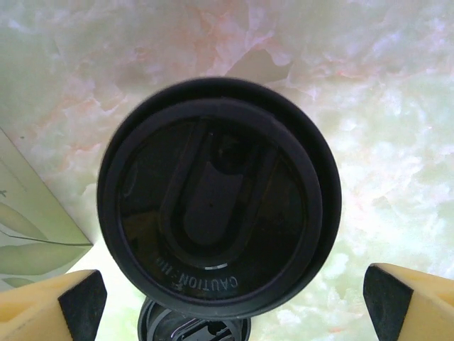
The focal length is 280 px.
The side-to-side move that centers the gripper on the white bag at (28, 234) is 13 cm to the left.
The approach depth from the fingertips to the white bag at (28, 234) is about 7 cm.
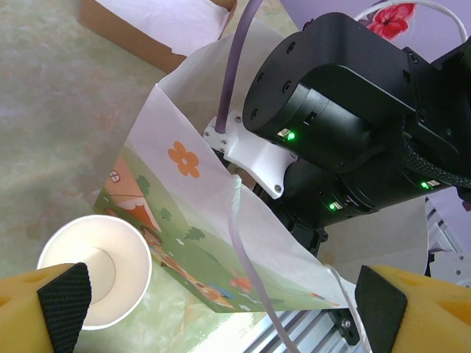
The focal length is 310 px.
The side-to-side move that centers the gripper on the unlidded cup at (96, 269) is 14 cm to the left.
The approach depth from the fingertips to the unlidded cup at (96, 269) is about 17 cm.
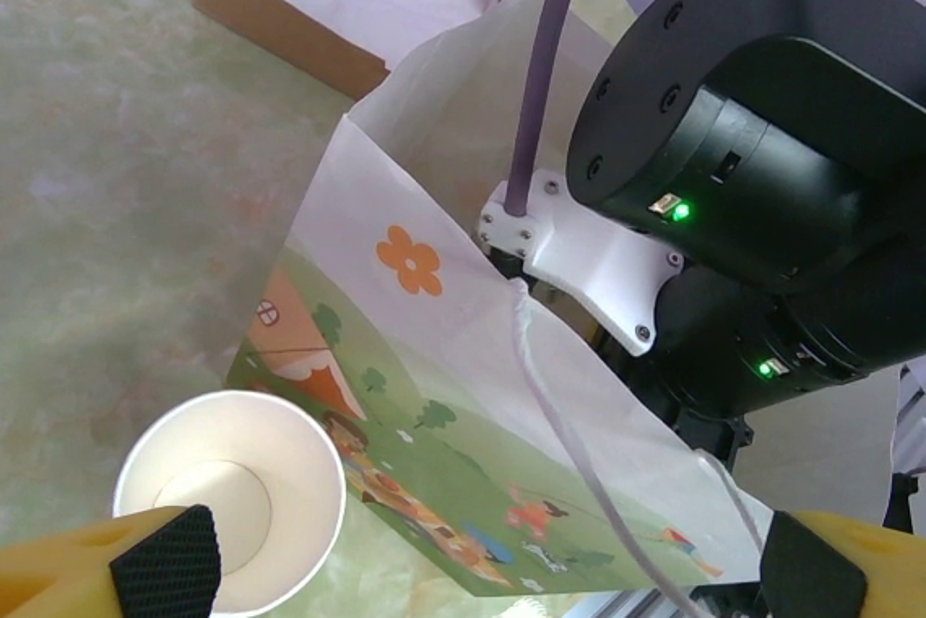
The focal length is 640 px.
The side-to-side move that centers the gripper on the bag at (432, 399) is 2 cm to the left.
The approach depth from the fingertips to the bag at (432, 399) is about 12 cm.
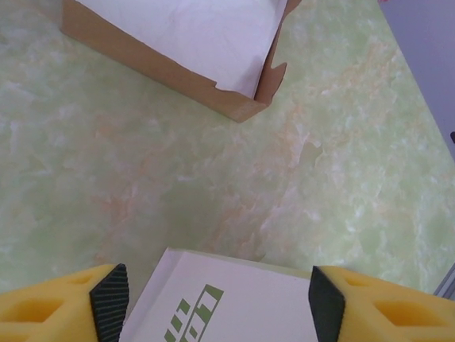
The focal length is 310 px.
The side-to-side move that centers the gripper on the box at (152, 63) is 6 cm to the left.
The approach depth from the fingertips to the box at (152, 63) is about 23 cm.
